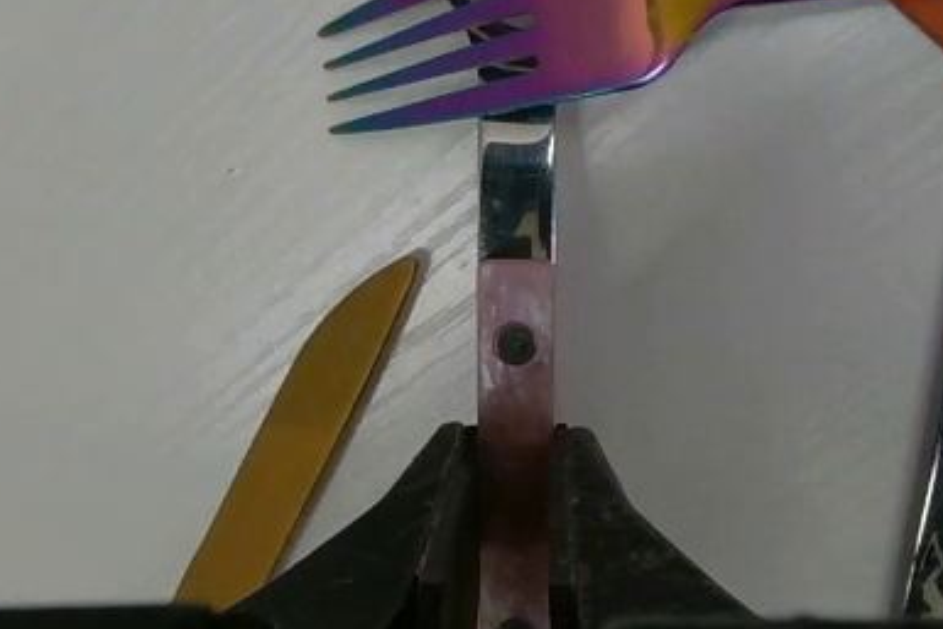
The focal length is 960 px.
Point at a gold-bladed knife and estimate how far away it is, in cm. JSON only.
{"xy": [334, 373], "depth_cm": 16.0}
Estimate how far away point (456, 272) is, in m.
0.153
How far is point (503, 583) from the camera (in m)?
0.136
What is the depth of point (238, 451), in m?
0.168
